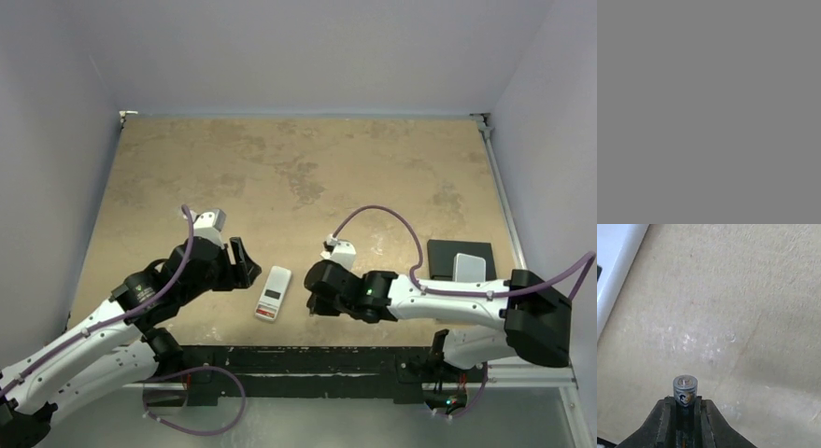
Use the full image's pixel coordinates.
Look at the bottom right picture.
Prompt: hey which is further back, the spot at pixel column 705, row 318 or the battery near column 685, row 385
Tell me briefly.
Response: That would be the spot at pixel column 705, row 318.

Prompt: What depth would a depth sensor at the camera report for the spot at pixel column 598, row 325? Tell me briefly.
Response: It's about 20cm away.

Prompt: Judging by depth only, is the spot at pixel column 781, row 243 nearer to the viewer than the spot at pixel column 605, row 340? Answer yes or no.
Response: yes

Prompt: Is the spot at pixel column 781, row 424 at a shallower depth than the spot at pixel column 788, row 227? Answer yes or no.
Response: no

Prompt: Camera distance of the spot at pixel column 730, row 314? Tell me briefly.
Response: The camera is 19cm from the spot at pixel column 730, row 314.

